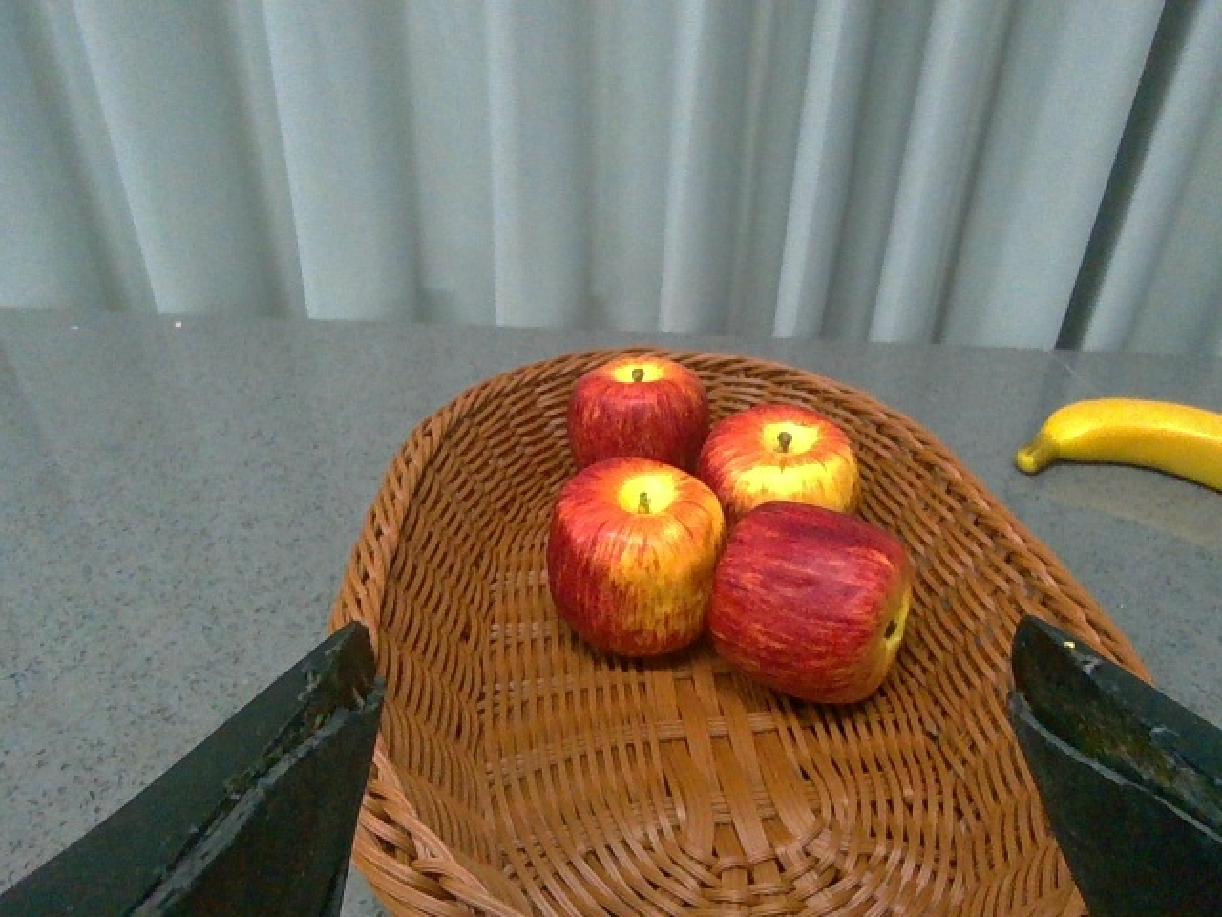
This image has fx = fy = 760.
### The apple at <812, 583>: how wide? Use cm. No need to be exact. Return JSON.
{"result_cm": 7}

### If you stretched a string from the apple at <812, 583> straight to the long yellow banana at <1169, 438>, how long would it be? Use cm. No need to be exact. Return JSON.
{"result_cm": 34}

